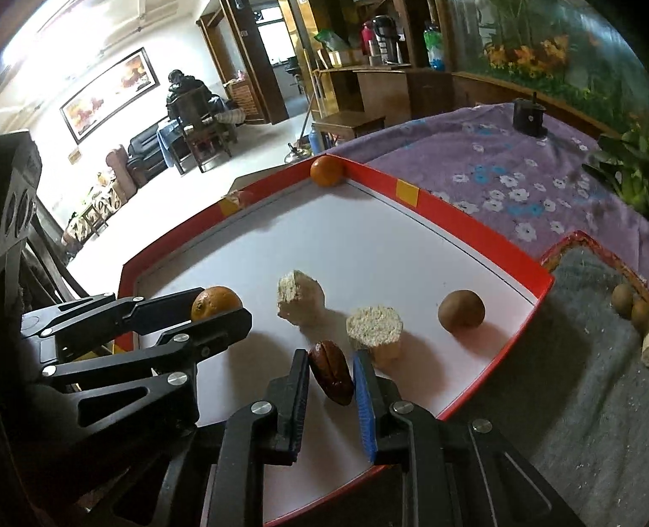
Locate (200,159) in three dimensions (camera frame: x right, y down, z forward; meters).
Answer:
(-1.499, -1.309, 2.735)

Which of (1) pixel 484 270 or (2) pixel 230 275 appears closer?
(1) pixel 484 270

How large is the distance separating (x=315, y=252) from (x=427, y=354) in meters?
0.11

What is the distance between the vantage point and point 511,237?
0.18 meters

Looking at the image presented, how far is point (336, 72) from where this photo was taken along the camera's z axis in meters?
1.61

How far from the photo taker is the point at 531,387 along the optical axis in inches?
3.84

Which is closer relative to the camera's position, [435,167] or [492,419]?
[492,419]

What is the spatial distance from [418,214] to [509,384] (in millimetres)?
147

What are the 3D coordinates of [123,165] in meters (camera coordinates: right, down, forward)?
(-3.099, -1.639, 2.938)

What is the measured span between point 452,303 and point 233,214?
0.735 ft

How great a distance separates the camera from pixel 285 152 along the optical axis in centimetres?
232.4

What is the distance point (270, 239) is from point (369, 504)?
206 mm

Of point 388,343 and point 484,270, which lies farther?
point 484,270

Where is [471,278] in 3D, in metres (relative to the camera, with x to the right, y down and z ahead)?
(0.098, 0.008, 0.153)

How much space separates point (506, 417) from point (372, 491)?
0.08 metres

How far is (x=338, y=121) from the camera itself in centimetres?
132.0

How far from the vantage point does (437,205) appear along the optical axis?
0.594 ft

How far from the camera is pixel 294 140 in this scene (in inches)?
99.23

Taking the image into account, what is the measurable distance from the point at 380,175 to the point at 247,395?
20.4 centimetres

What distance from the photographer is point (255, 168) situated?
2236 millimetres

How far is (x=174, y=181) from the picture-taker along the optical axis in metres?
2.80

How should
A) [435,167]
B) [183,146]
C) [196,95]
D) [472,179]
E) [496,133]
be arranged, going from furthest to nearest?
1. [183,146]
2. [196,95]
3. [496,133]
4. [435,167]
5. [472,179]

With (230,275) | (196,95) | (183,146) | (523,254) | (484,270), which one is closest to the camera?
(523,254)
